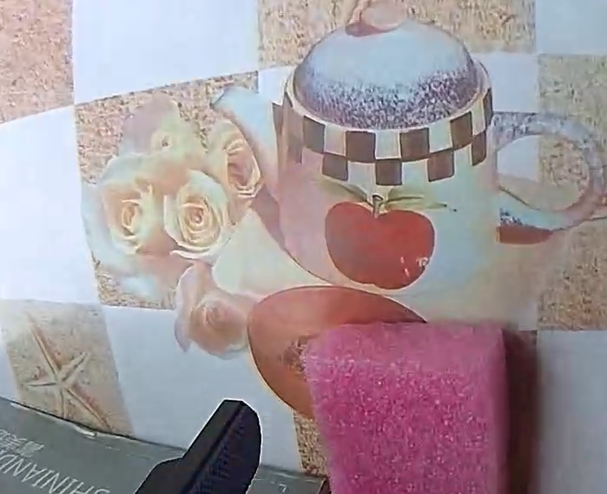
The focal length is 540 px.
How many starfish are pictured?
One starfish

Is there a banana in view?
No, there is no banana in view.

Please report the distance between the lens and the surface at 97,185.
15.6 centimeters

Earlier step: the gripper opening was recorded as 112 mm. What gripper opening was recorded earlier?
The recorded gripper opening was 112 mm.

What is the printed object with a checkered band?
A teapot

Give me the range from the camera to the pink foam sponge at 413,443.
11.0 centimeters

The surface at 408,395 or the surface at 306,297: which one is farther away from the camera?
The surface at 306,297

